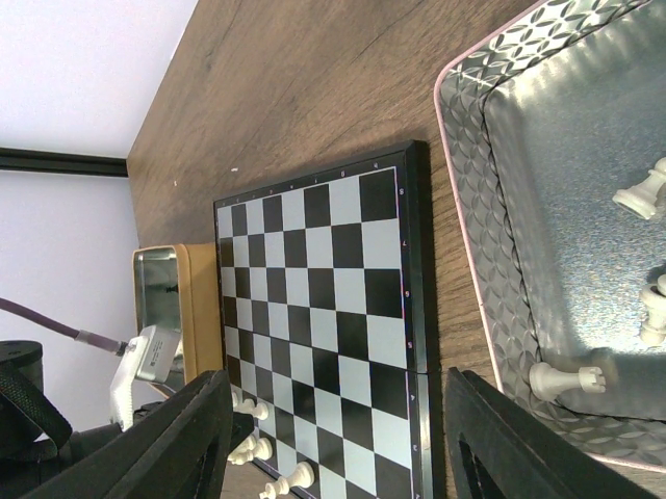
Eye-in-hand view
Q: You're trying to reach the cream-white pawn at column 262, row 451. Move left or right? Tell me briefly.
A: Hmm, left.
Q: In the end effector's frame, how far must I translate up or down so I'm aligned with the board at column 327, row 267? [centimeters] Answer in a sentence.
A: The gripper's vertical error to the board at column 327, row 267, expressed in its own frame, is 7.2 cm down.
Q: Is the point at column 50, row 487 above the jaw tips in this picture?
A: No.
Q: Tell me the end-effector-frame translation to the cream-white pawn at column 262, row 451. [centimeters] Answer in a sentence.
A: You'd move 6.9 cm left, 26.3 cm down and 19.2 cm forward.
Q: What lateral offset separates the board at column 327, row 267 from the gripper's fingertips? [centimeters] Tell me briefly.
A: Roughly 0.7 cm left for the board.
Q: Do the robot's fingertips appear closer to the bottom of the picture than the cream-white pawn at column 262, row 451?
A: No.
